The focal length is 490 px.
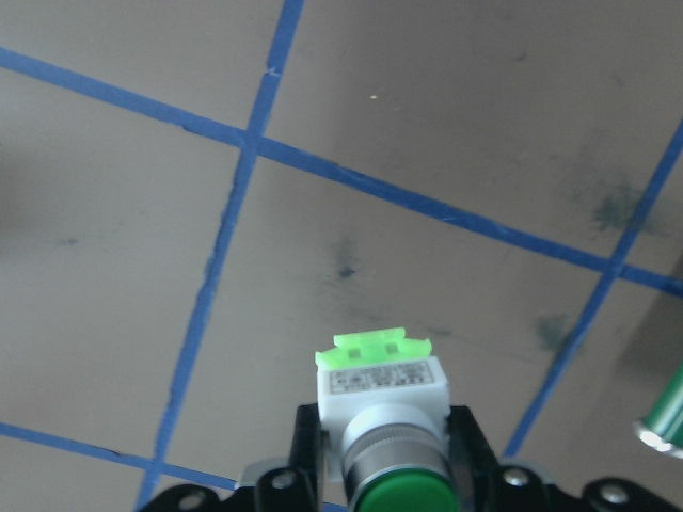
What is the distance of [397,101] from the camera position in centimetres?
28.0

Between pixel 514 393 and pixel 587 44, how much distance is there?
22.8 cm

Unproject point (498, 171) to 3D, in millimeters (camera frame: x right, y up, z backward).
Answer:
(91, 49, -296)

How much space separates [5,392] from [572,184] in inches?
15.23

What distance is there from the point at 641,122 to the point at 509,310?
5.46 inches

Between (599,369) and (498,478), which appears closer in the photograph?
(498,478)

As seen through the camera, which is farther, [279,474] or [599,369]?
[599,369]

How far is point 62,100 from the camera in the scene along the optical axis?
0.27m

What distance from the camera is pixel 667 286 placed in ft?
1.07

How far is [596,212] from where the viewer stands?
30.8 cm

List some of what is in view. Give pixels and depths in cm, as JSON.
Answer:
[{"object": "button", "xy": [382, 401], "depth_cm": 14.2}]

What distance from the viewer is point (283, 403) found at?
13.30 inches

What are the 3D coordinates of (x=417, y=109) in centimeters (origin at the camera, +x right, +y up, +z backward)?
(4.0, 8.2, -28.2)

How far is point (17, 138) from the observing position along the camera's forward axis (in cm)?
27.3

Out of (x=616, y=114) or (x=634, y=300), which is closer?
(x=616, y=114)

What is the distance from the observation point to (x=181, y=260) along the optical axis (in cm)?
30.2

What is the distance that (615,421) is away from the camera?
0.36m

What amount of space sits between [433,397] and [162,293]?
0.22 m
